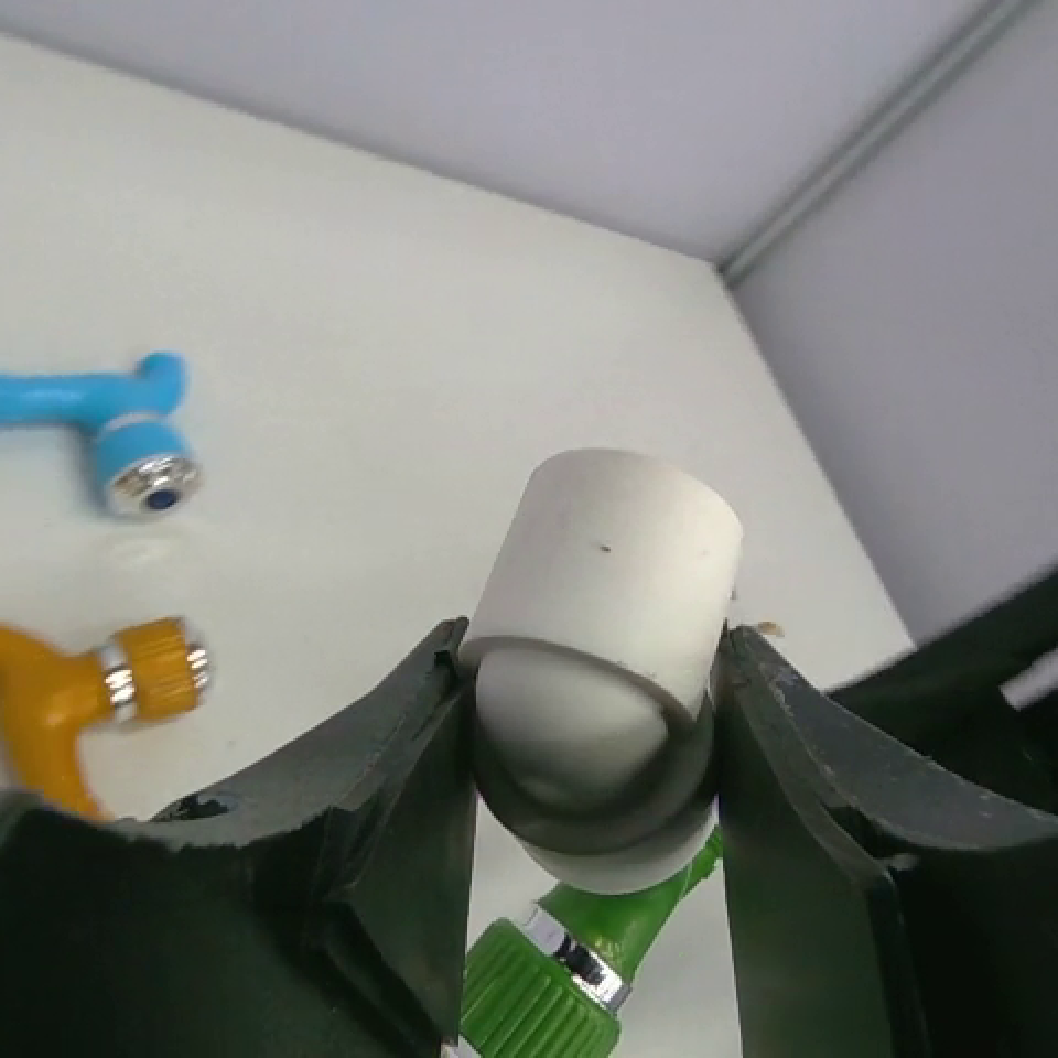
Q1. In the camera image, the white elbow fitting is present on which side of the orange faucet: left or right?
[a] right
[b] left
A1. [a] right

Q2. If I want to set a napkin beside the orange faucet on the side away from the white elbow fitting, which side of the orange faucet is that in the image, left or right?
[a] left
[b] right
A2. [a] left

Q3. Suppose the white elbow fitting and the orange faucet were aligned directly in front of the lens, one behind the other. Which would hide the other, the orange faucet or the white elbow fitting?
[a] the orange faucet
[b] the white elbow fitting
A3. [b] the white elbow fitting

